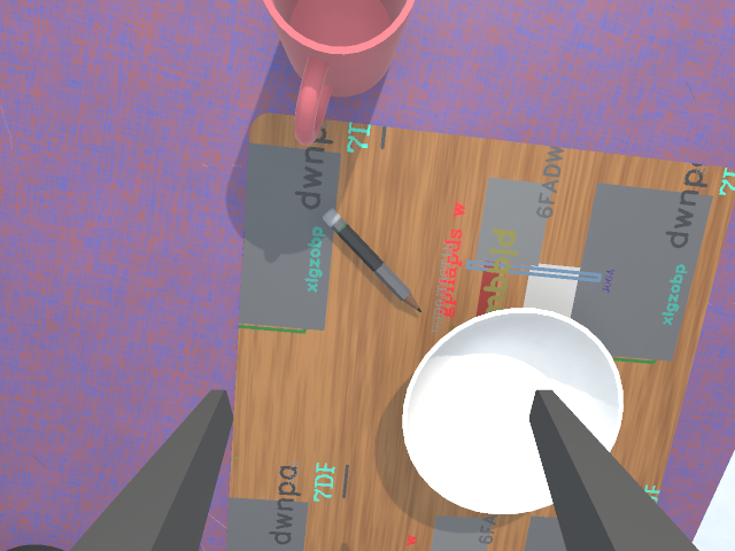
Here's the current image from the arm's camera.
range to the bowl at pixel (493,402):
33.1 cm.
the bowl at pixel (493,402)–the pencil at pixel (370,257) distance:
14.1 cm.
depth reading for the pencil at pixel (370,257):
30.0 cm.
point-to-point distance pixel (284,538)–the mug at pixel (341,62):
33.5 cm.
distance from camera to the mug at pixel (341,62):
20.8 cm.
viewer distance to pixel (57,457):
32.9 cm.
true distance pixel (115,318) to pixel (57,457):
11.6 cm.
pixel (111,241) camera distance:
30.1 cm.
